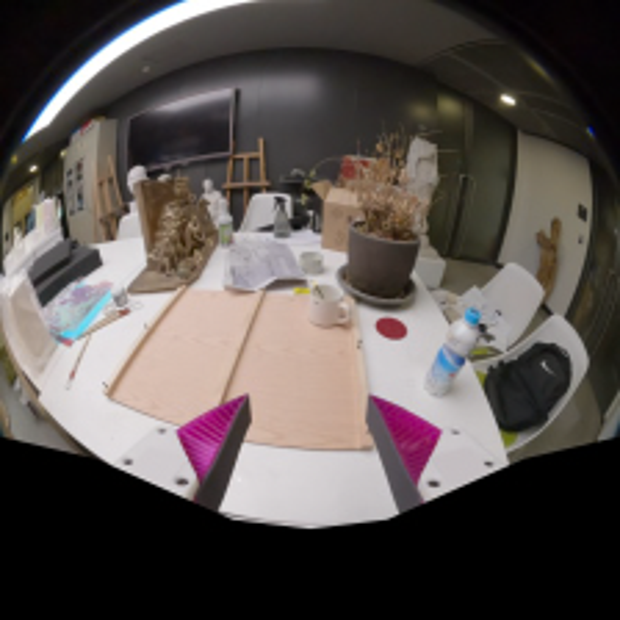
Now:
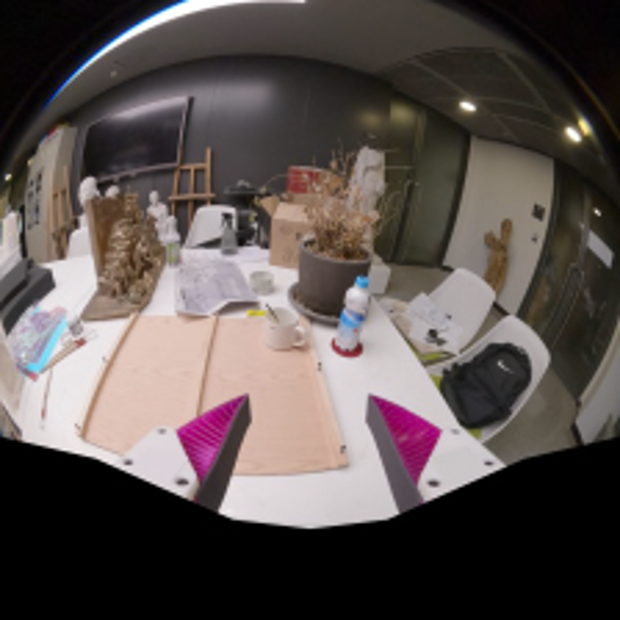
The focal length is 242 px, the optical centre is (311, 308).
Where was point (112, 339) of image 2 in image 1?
[156, 309]
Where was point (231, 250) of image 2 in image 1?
[283, 233]
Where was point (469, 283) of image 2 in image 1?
[519, 279]
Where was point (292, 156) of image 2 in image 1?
[345, 146]
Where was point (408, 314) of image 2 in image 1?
[459, 306]
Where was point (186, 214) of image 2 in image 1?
[242, 201]
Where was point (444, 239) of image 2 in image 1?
[498, 236]
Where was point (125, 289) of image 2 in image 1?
[175, 264]
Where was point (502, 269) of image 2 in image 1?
[552, 270]
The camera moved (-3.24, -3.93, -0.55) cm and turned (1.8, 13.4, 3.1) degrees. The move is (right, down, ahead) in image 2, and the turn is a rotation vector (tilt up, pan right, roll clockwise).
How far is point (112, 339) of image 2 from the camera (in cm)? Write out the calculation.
In image 1: (156, 309)
Lens distortion: too large to triangulate
Depth ~ 51.8 cm
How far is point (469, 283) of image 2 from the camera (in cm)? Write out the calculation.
In image 1: (519, 279)
Lens distortion: too large to triangulate
Depth ~ 123.8 cm
